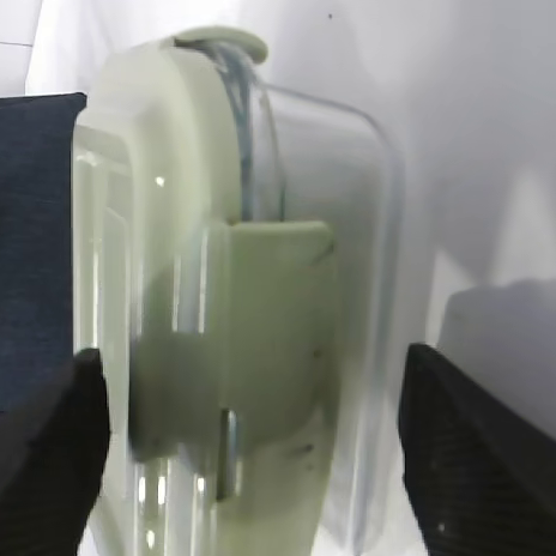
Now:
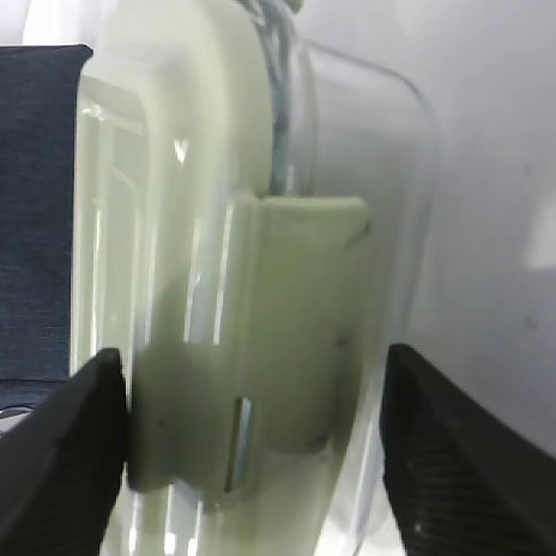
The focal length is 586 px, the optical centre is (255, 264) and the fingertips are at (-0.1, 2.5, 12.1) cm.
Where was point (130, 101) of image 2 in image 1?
[116, 146]
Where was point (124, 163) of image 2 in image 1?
[115, 203]
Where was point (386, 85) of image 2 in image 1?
[345, 120]
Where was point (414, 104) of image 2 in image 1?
[372, 135]
